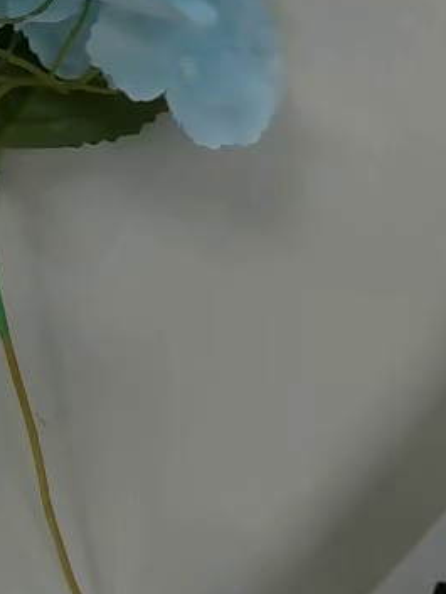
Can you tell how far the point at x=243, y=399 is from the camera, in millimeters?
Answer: approximately 229 mm
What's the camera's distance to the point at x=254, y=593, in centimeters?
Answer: approximately 24.6 cm
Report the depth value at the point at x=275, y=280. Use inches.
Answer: approximately 8.6 in
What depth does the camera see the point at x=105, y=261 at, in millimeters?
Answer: approximately 225 mm
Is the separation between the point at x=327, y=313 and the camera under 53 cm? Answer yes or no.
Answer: yes
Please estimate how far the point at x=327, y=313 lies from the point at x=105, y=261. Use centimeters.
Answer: approximately 7.6 cm
